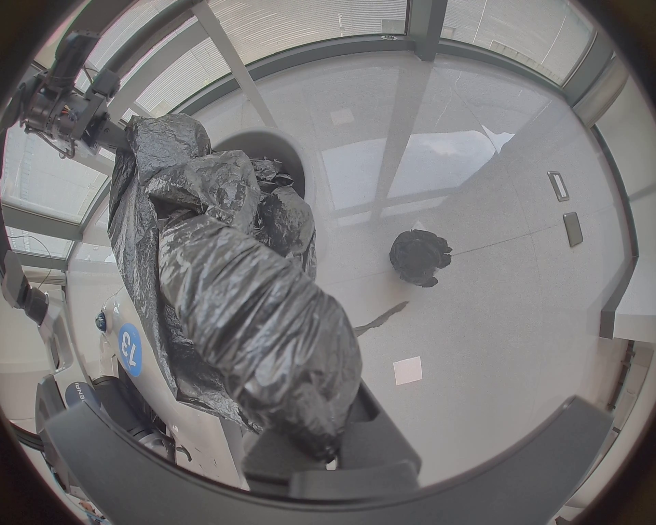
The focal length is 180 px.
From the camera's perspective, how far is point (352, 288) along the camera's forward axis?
1.299 feet

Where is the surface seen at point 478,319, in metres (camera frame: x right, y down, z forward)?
(0.370, 0.139, 0.338)

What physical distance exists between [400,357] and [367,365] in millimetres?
81

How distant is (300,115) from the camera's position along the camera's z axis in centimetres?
45.9

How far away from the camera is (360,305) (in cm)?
39.0

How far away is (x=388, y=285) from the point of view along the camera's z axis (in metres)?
0.384

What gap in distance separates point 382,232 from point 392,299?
15.4cm

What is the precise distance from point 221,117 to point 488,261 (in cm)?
102.6

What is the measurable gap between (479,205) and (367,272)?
0.351 m

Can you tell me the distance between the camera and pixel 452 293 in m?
0.357

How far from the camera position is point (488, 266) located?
0.342 metres

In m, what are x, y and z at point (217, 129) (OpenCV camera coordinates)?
(-0.429, -0.518, 0.514)

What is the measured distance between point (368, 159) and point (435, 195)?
19.3 cm

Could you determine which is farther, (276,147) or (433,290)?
(433,290)

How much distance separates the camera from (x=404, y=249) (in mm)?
261

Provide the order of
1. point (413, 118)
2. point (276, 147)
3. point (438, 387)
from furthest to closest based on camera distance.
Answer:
point (413, 118)
point (438, 387)
point (276, 147)

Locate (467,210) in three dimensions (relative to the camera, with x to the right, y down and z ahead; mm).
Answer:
(354, -131, 361)

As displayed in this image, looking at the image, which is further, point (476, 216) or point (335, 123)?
point (335, 123)

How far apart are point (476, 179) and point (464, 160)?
2.54 inches

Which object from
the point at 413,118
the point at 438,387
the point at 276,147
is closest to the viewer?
the point at 276,147

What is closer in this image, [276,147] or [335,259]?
[276,147]

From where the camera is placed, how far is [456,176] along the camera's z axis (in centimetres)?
37.2

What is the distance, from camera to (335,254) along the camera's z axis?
40.7 cm
